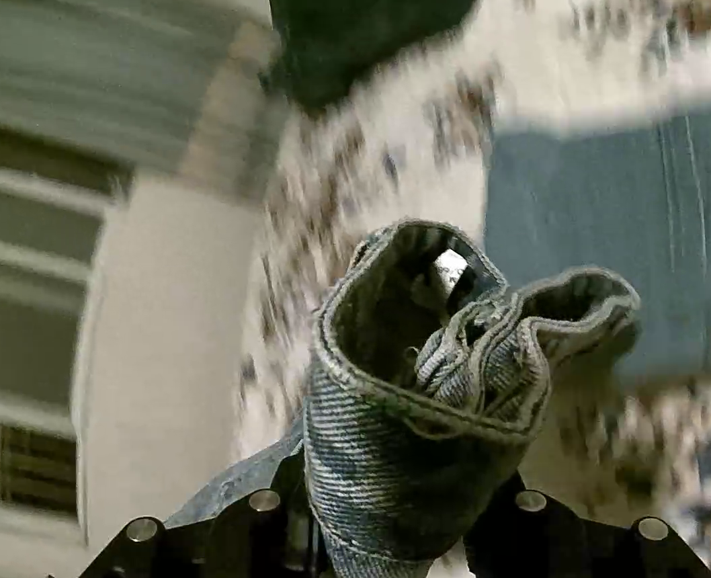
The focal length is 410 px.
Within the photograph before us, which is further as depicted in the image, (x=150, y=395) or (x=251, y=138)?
(x=251, y=138)

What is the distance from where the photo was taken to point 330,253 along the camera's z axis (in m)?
0.897

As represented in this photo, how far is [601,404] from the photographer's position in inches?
13.09

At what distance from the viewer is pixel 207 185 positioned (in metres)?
1.470

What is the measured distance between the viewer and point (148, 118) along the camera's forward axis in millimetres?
1360

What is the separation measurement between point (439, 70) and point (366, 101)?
261 millimetres

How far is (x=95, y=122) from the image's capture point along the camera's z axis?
1232 millimetres

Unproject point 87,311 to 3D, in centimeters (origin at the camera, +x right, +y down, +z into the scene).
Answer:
(-98.9, 6.6, 129.5)

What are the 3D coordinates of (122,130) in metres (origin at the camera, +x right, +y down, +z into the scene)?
(-0.877, -0.597, 1.296)

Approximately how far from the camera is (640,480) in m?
0.281

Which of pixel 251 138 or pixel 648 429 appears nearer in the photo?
pixel 648 429

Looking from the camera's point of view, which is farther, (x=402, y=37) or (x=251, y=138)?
(x=251, y=138)

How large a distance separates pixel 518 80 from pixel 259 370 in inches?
35.90

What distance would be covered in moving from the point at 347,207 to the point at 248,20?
1375 millimetres

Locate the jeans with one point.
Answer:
(431, 369)

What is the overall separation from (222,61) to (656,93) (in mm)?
1710

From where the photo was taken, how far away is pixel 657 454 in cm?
27.4

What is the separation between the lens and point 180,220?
1.505 meters
